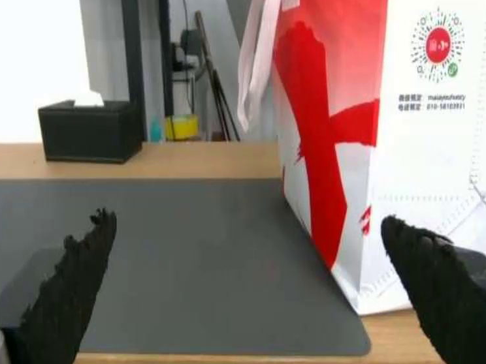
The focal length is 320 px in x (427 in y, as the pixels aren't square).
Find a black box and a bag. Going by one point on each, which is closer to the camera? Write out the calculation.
Black box: pixel (78, 133), depth ≈ 72.8 cm
Bag: pixel (405, 85), depth ≈ 27.1 cm
Depths: 27.1 < 72.8
Closer: bag
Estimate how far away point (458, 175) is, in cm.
29.0
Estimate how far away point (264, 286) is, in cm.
37.4
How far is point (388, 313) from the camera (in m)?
0.33
